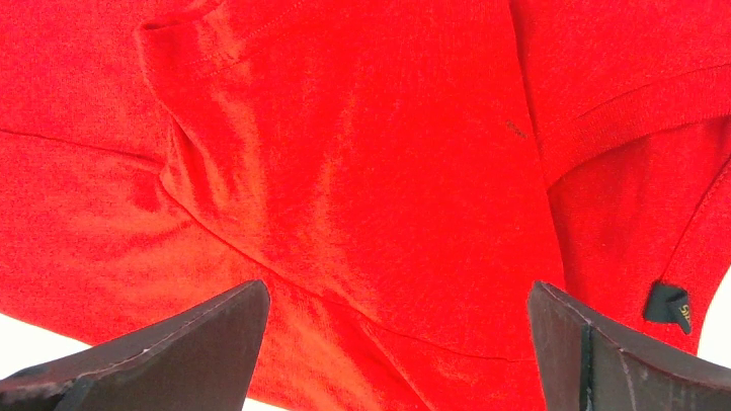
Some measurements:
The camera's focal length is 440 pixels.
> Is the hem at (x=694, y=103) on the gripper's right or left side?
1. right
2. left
1
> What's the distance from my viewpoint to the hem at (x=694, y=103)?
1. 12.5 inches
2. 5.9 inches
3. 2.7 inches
2
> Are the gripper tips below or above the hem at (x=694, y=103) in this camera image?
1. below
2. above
1
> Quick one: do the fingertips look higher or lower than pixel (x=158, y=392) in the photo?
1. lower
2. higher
2
